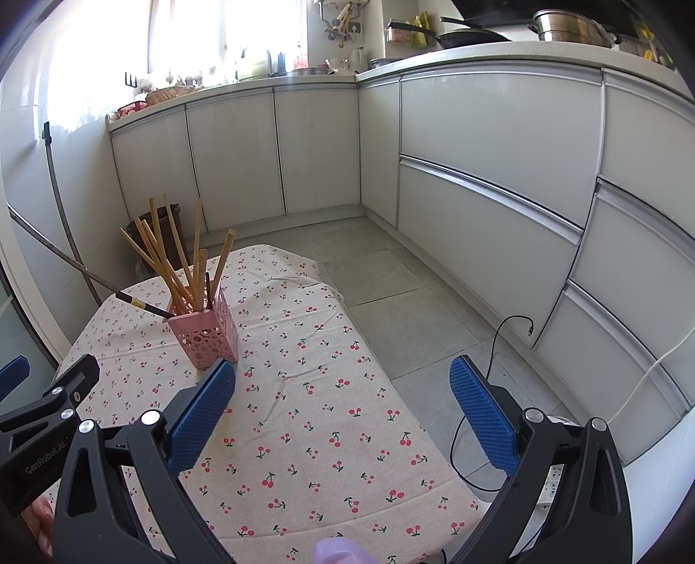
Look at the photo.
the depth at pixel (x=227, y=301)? 449 mm
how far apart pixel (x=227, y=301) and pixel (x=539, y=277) 649 mm
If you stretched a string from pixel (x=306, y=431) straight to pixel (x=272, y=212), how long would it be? 1166 mm
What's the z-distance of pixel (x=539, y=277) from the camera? 483 mm
